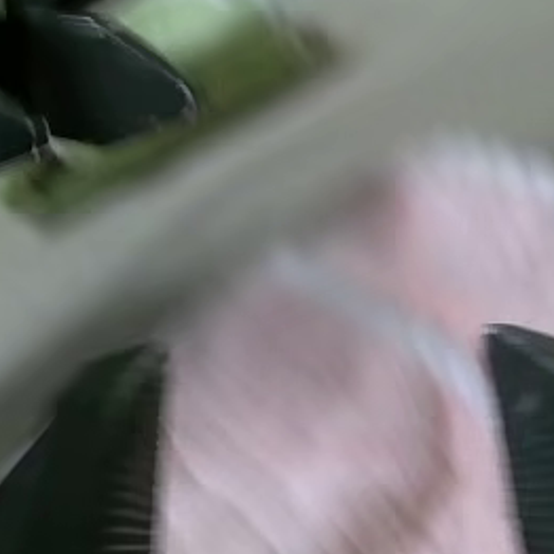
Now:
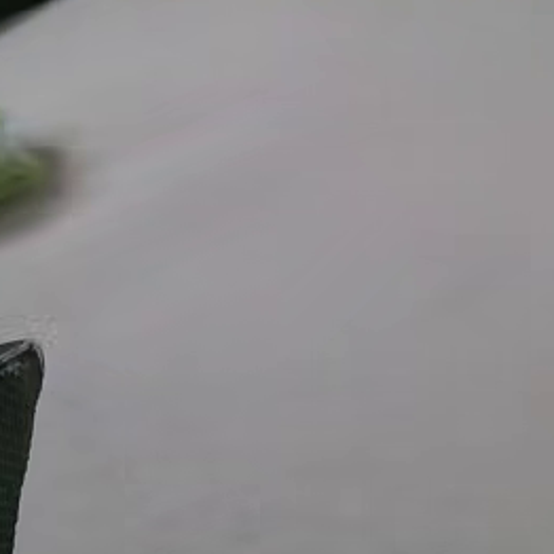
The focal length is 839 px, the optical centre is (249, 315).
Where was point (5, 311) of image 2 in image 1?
[307, 211]
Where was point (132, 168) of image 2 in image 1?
[415, 36]
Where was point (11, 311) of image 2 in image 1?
[315, 210]
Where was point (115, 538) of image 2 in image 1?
hidden
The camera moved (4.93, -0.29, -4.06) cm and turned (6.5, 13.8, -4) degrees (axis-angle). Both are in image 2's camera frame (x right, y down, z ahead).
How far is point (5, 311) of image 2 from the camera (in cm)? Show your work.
In image 1: (307, 211)
Lens distortion: small
With the camera's turn undone = (307, 211) rotated by (-6.5, -13.8, 4) degrees = (108, 304)
Parallax in x = 108 - 5 = 103 px
Pixels from centre = 108 - 249 = -141 px
Depth = (focal length × move right - pixels from centre × move ahead) / parallax = (839 × 4.93 - (-141) × (-4.06)) / 103 = (4136.27 - 572.46) / 103 = 3563.81 / 103 = 34.6 cm
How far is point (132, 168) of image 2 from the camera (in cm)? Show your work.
In image 1: (415, 36)
Lens distortion: small
With the camera's turn undone = (415, 36) rotated by (-6.5, -13.8, 4) degrees = (224, 148)
Parallax in x = 224 - 132 = 92 px
Pixels from centre = 224 - 249 = -25 px
Depth = (focal length × move right - pixels from centre × move ahead) / parallax = (839 × 4.93 - (-25) × (-4.06)) / 92 = (4136.27 - 101.5) / 92 = 4034.77 / 92 = 43.9 cm
